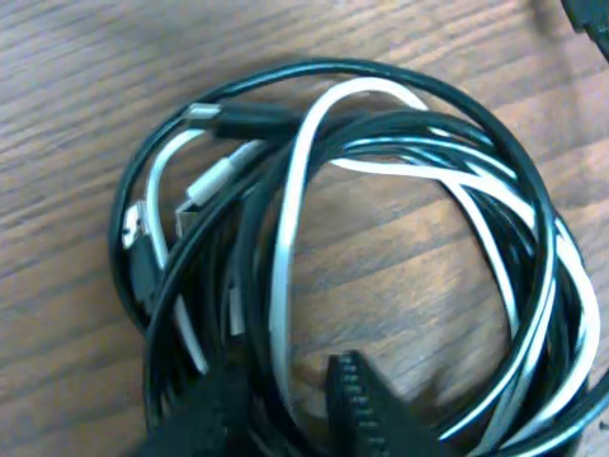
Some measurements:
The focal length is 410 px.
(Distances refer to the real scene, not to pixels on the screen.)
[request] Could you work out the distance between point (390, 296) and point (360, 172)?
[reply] Measured in 3D, the distance from point (390, 296) to point (360, 172) is 4.3cm.
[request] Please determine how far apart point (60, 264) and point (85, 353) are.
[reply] The distance separating point (60, 264) and point (85, 353) is roughly 2.9cm.
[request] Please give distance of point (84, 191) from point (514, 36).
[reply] The distance of point (84, 191) from point (514, 36) is about 16.7cm.
